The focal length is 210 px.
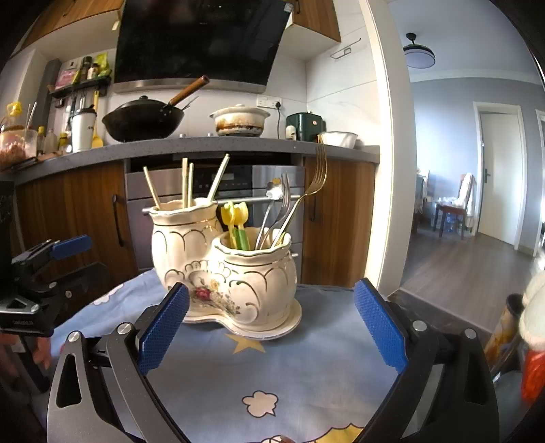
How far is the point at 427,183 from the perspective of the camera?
2.657 metres

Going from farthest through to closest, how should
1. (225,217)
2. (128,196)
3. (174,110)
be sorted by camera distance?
(174,110) > (128,196) > (225,217)

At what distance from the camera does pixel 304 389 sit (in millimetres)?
150

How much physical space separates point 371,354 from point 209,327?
197 mm

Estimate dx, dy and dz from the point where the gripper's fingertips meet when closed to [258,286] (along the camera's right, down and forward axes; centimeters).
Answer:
(-1.4, 1.9, 5.8)

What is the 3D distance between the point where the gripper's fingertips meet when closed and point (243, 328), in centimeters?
11.8

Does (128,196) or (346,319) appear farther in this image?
(128,196)

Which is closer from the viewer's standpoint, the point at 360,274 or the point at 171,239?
the point at 171,239

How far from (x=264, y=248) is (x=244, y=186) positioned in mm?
441

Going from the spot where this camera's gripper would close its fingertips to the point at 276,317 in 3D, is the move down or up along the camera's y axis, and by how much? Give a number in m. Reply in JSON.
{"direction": "down", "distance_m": 0.062}

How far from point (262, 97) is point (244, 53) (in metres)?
0.329

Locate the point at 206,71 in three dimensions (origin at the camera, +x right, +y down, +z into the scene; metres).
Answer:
(-0.365, -0.843, 0.883)

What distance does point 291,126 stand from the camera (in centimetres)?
108.5

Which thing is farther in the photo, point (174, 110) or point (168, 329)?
point (174, 110)

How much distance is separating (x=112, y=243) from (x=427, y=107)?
13.267 feet

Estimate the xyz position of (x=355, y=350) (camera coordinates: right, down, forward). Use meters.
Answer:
(0.092, 0.140, 0.191)

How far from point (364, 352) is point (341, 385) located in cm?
5.2

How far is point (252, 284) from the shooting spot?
0.187 m

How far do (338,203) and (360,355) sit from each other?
2.415 feet

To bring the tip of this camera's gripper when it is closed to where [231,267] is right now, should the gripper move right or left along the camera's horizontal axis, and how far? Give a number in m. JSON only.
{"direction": "left", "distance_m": 0.040}

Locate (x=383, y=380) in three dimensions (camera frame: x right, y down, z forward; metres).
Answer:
(0.109, 0.153, 0.143)

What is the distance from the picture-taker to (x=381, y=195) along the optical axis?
2.997 ft

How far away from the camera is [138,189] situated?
49.9 centimetres

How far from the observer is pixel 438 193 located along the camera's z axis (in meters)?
2.530

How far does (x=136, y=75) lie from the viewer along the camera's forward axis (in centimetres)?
70.9

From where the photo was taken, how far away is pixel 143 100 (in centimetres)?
57.6

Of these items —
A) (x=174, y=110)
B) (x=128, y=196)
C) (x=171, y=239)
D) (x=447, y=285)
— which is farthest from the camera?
(x=447, y=285)
